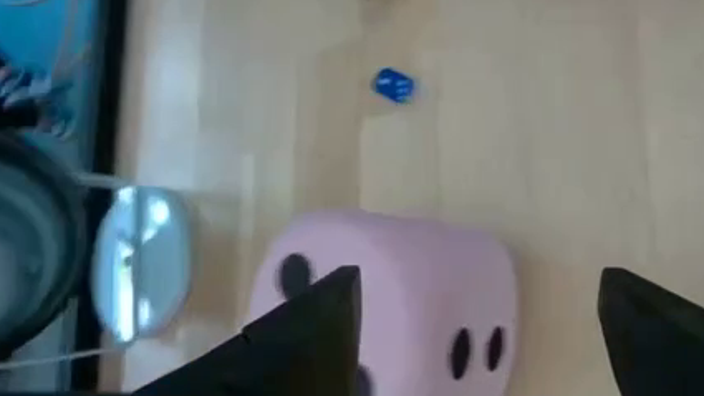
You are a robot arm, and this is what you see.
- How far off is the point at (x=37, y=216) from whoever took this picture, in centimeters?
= 28.5
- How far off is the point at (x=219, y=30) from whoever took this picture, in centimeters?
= 38.3
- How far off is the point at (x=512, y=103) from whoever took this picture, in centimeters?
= 23.7
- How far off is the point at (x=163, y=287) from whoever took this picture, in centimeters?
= 35.6
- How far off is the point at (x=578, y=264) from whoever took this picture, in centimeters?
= 20.8
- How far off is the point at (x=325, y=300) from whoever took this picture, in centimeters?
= 8.8
